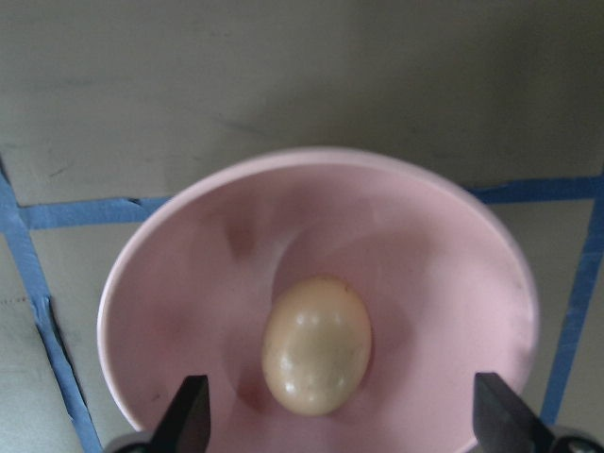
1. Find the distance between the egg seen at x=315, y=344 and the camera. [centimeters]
Around 16.1 cm.
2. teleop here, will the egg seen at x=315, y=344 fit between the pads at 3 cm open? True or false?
False.
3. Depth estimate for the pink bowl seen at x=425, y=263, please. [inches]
The pink bowl seen at x=425, y=263 sits about 6.7 in away.
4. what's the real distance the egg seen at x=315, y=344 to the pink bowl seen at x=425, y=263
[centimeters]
Just about 5.2 cm.
